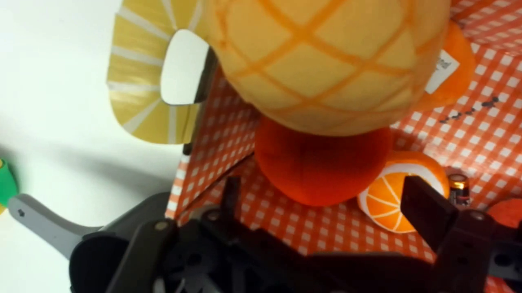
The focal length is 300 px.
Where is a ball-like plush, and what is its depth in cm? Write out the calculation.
Location: (322, 167)
Edge pixels: (256, 159), (381, 169)
Apparent size = sqrt((381 - 256)^2 + (169 - 159)^2) = 125 px
Real size: about 7.1 cm
Distance = focal length * real size / apparent size = 300 * 7.1 / 125 = 17.0 cm
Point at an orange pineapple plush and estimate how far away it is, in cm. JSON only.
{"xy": [326, 69], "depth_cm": 7.8}
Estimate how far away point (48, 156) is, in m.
0.301
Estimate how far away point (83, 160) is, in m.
0.292
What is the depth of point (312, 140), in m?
0.155
